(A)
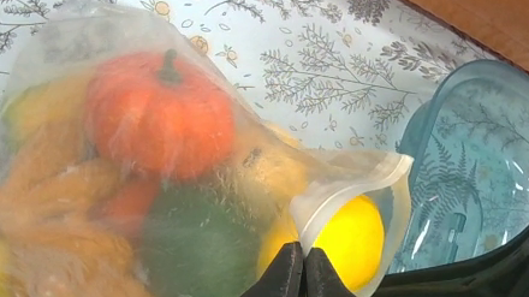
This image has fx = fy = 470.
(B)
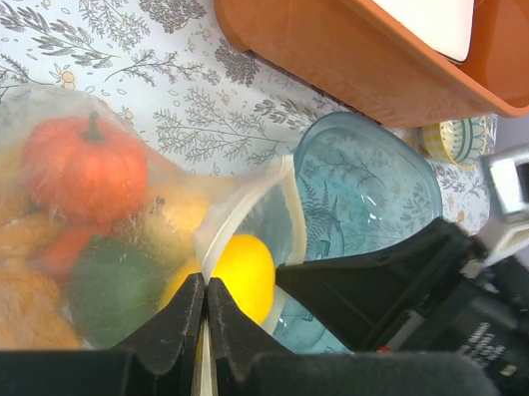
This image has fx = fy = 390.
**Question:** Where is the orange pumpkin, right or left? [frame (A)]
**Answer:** left

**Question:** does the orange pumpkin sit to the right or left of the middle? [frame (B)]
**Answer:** left

